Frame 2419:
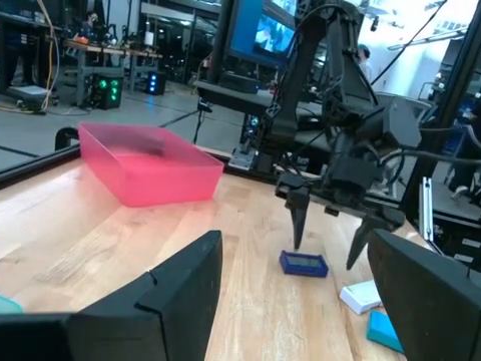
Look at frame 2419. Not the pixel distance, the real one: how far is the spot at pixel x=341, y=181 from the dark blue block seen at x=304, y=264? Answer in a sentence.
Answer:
The 3D distance between the spot at pixel x=341, y=181 and the dark blue block seen at x=304, y=264 comes to 12.2 cm.
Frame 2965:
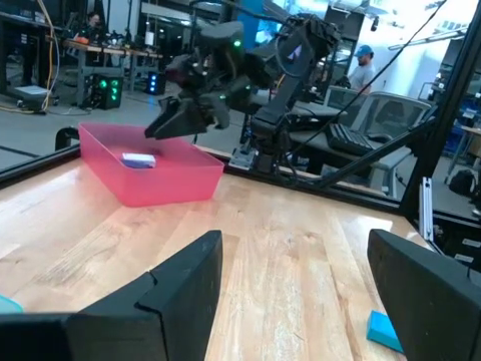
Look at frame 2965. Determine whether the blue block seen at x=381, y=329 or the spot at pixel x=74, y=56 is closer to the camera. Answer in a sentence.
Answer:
For the blue block seen at x=381, y=329 versus the spot at pixel x=74, y=56, closer to the camera is the blue block seen at x=381, y=329.
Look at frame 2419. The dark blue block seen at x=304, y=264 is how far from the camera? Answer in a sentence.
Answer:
Looking through the camera, the dark blue block seen at x=304, y=264 is about 43.6 cm away.
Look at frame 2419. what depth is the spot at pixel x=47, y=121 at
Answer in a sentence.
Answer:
The distance between the camera and the spot at pixel x=47, y=121 comes out to 361.9 cm.
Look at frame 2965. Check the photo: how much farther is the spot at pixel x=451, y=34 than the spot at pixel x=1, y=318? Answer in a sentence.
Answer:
From the viewpoint, the spot at pixel x=451, y=34 is farther than the spot at pixel x=1, y=318 by approximately 368.1 cm.
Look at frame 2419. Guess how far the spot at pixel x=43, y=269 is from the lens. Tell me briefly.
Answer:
The spot at pixel x=43, y=269 sits 35.4 cm from the camera.
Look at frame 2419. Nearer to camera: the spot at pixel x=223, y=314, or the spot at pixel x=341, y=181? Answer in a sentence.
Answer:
Looking at the spot at pixel x=223, y=314 and the spot at pixel x=341, y=181, the camera sits closer to the spot at pixel x=223, y=314.
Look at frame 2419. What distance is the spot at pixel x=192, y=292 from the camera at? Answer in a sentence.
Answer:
Along the camera's viewing axis, the spot at pixel x=192, y=292 is 7.6 cm out.
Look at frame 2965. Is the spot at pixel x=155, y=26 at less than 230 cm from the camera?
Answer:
no
